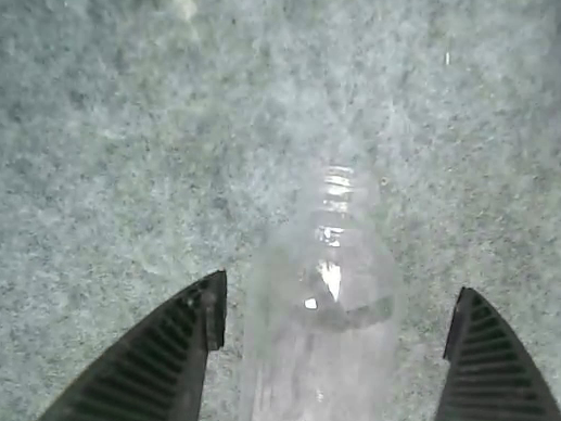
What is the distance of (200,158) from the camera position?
148 mm

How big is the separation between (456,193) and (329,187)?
0.138 feet

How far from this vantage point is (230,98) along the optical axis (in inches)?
5.64

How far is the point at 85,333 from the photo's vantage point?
164 millimetres

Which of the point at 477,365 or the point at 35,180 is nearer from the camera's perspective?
the point at 477,365

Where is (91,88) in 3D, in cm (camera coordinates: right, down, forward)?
(-5.4, -3.5, 14.0)

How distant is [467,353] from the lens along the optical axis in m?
0.099

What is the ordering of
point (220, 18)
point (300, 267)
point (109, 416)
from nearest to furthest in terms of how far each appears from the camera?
point (109, 416)
point (220, 18)
point (300, 267)

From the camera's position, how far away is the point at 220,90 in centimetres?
14.2

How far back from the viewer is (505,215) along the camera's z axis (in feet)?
0.531

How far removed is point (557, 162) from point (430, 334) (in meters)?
0.071

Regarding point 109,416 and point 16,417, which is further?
point 16,417

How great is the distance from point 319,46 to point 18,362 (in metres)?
0.143

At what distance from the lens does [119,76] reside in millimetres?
139

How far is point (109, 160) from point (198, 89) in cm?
3.4

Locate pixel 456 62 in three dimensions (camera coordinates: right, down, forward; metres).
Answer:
(0.053, -0.044, 0.147)

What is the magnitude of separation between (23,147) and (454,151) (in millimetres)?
130

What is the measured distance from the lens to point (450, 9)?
0.466 ft

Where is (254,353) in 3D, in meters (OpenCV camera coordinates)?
(-0.009, 0.050, 0.169)

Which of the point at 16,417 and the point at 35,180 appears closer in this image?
the point at 35,180

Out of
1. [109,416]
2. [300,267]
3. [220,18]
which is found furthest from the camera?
[300,267]

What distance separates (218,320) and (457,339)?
0.057m

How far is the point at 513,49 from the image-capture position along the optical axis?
0.147 meters
